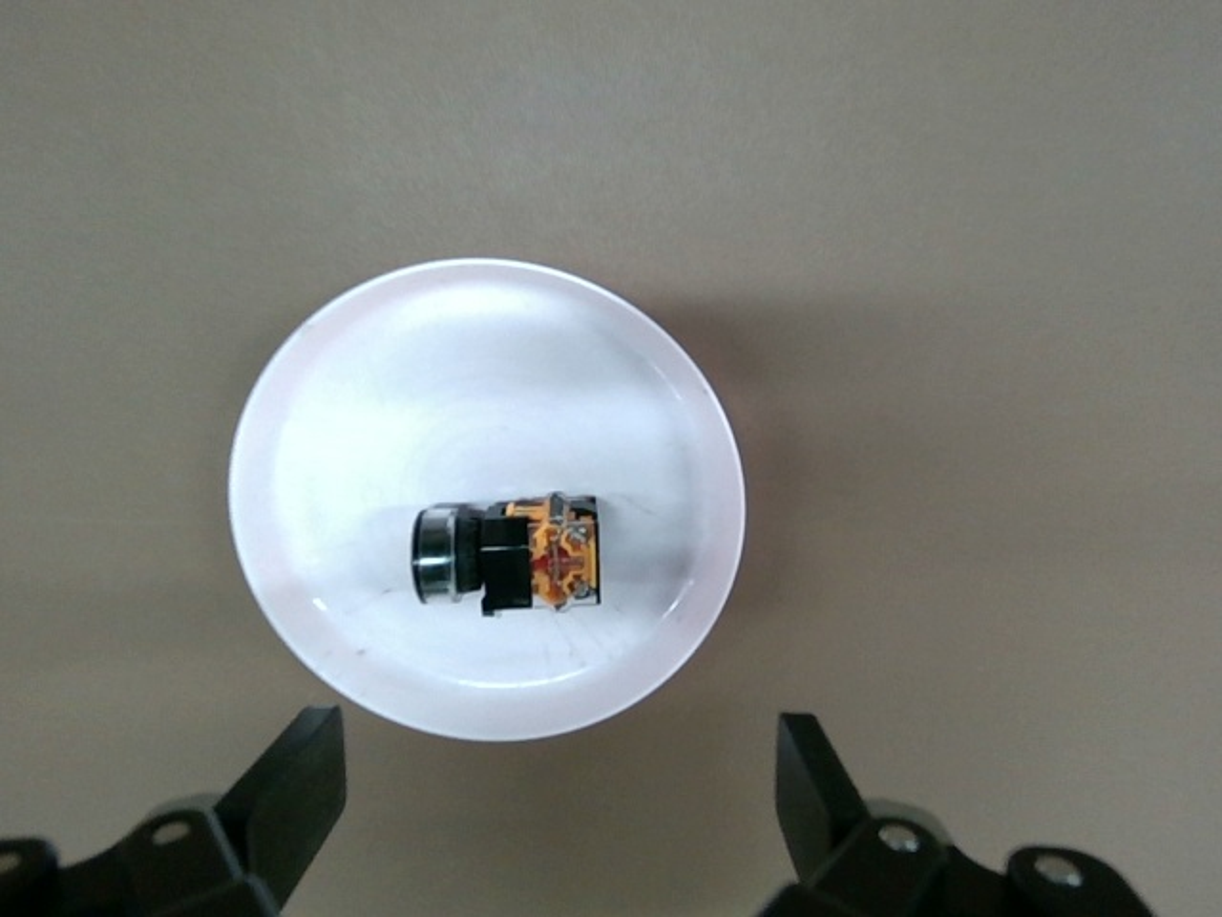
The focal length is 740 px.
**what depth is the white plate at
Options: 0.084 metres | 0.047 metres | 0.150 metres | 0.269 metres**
0.269 metres

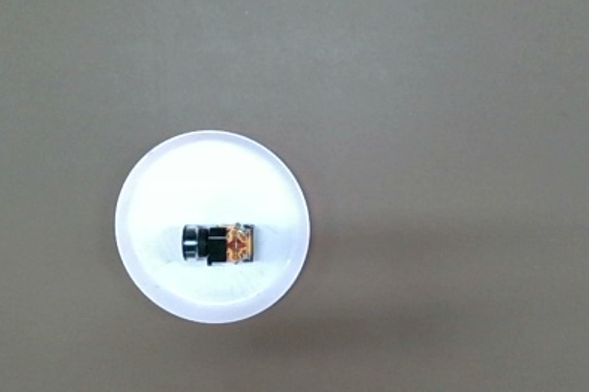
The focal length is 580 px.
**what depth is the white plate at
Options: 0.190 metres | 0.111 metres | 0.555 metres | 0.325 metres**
0.555 metres

